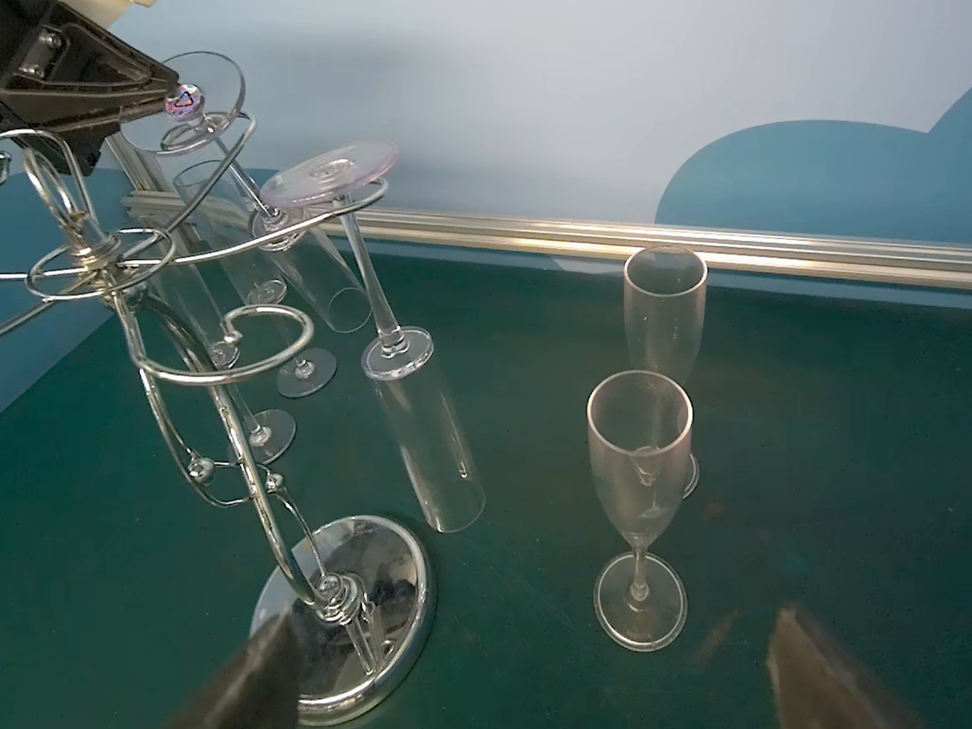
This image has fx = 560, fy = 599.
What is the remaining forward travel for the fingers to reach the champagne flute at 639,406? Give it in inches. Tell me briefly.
Approx. 7.7 inches.

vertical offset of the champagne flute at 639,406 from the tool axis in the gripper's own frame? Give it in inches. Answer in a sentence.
Move 3.8 inches down.

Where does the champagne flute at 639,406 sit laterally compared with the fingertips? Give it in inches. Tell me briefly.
About 2.7 inches to the right, I think.

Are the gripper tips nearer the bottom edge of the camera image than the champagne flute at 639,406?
Yes.

